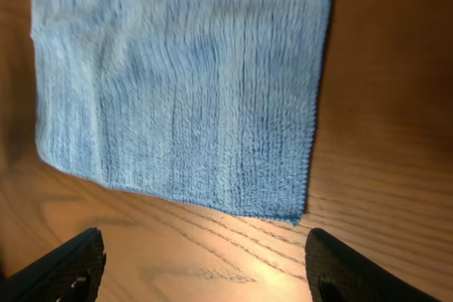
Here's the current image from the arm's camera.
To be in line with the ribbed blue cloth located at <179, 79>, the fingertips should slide 1.7 cm to the left.
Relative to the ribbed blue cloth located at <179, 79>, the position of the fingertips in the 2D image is lower.
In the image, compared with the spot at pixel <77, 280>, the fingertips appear higher.
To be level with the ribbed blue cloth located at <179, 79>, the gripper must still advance 13.1 cm.
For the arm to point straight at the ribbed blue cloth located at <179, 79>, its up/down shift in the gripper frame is 3.5 cm up.
